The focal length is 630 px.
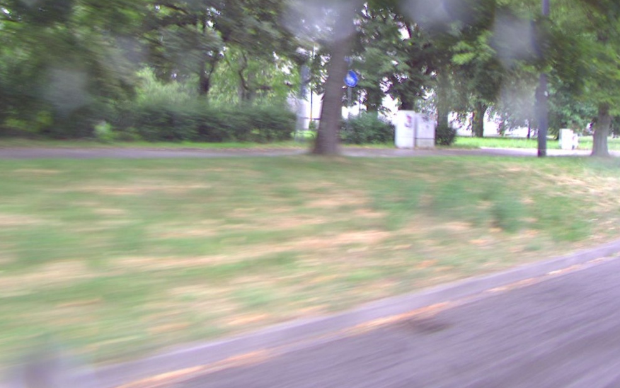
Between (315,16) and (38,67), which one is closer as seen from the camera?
(38,67)

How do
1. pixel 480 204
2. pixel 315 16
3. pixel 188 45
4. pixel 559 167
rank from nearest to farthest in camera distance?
pixel 480 204
pixel 559 167
pixel 188 45
pixel 315 16

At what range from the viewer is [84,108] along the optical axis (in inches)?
694

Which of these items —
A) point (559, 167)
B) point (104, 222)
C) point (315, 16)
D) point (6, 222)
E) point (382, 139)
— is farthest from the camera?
point (382, 139)

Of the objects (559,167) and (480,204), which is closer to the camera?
(480,204)

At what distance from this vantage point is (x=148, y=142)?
57.6 ft

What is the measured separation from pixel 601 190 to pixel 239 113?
11.4 meters

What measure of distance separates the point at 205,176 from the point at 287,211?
1.69 metres

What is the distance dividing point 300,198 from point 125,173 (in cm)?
252

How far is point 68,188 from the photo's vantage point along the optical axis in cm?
744

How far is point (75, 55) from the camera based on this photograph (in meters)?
18.2

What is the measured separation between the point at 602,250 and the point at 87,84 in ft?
49.3

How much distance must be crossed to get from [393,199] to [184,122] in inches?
462

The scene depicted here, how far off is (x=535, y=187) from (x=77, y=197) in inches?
352

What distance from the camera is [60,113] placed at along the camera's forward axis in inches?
678

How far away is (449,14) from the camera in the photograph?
45.7 ft

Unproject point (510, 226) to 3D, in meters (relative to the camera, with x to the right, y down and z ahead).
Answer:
(2.72, 0.41, 9.02)

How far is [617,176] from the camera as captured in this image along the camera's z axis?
16270mm

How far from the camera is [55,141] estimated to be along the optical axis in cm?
1593

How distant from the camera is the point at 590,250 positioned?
28.1 feet

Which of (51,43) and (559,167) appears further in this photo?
(51,43)

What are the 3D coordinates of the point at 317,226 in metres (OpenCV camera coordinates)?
(0.07, 0.36, 7.59)

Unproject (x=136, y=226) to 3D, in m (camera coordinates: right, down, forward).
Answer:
(-1.74, 0.32, 6.18)
